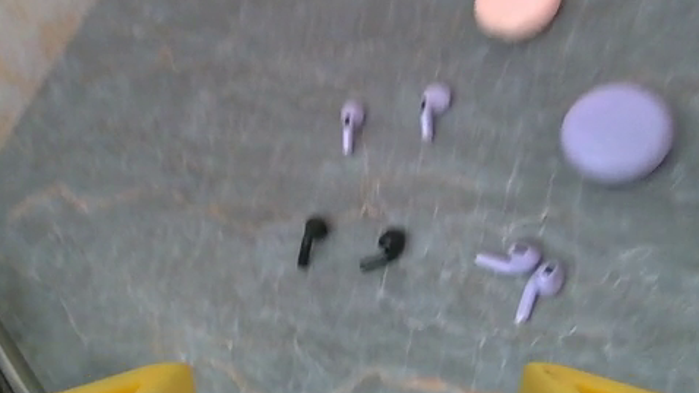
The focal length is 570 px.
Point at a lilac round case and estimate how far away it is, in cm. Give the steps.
Location: (616, 138)
Edge pixels: (617, 84), (617, 184)
Apparent span = 184 − 84 = 100 px
True span ≈ 5.0 cm
Distance = focal length × true span ÷ apparent span = 570 × 5.0 ÷ 100 = 28.5 cm
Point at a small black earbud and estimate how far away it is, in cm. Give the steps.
Location: (392, 243)
Edge pixels: (371, 270), (402, 230)
Apparent span = √((402 − 371)² + (270 − 230)²) = 51 px
True span ≈ 3.0 cm
Distance = focal length × true span ÷ apparent span = 570 × 3.0 ÷ 51 = 33.5 cm
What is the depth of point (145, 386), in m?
0.079
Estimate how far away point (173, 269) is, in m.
0.409
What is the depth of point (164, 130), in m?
0.472
